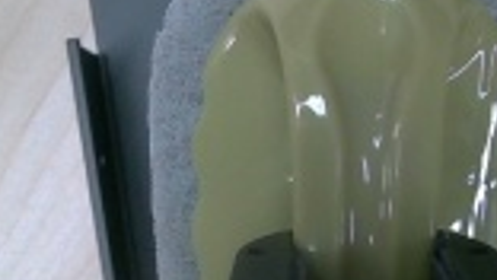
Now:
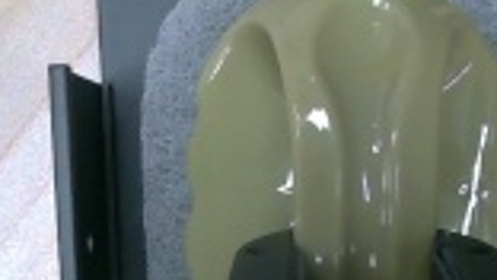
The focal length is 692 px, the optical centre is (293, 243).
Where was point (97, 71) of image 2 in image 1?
[95, 48]
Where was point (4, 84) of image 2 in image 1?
[32, 61]
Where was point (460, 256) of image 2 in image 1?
on the gripper
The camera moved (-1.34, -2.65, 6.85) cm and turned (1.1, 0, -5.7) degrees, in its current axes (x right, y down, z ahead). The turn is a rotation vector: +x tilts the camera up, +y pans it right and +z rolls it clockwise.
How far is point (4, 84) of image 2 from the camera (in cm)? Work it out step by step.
Match in image 1: (32, 61)
Lens distortion: small
With the camera's turn undone = (32, 61) rotated by (-1.1, 0, 5.7) degrees = (52, 50)
Disparity in x = 52 - 4 = 48 px
Pixels from centre = 52 - 293 = -241 px
Depth = (focal length × move right - pixels from centre × move ahead) / disparity = (692 × (-1.34) - (-241) × 6.85) / 48 = (-927.28 - (-1650.85)) / 48 = 723.57 / 48 = 15.1 cm
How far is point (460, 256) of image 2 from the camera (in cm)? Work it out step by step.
Match in image 1: it moves with the camera, so can't triangulate
Depth ≈ 9.5 cm
